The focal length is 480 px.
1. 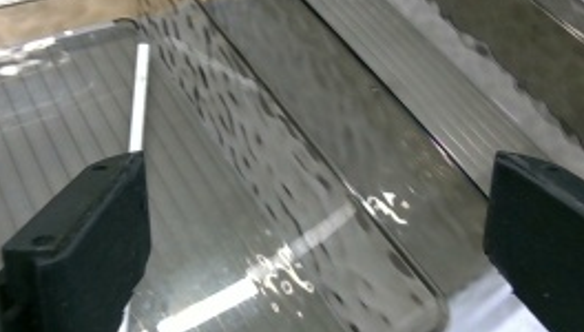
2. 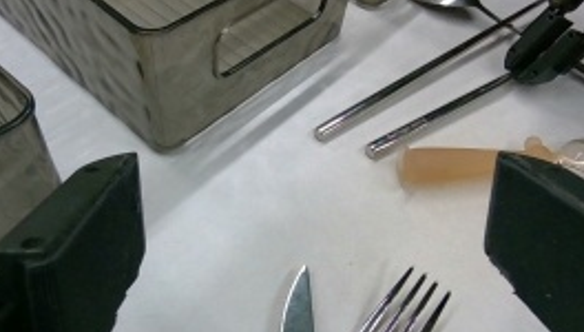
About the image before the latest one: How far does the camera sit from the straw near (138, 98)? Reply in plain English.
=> Relative to the camera, the straw near (138, 98) sits at a depth of 26.7 centimetres.
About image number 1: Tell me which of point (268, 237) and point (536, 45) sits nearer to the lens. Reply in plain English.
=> Between point (536, 45) and point (268, 237), the nearer to the camera turns out to be point (268, 237).
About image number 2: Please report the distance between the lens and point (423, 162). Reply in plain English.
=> The z-distance from the camera to point (423, 162) is 23.9 centimetres.
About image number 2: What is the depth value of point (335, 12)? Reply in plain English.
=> The camera is separated from point (335, 12) by 28.2 centimetres.
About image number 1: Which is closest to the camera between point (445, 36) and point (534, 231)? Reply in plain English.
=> Of point (445, 36) and point (534, 231), the shallower in depth is point (534, 231).
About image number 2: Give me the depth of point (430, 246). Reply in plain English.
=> From the lens, point (430, 246) is about 22.5 centimetres away.
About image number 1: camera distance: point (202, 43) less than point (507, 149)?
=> yes
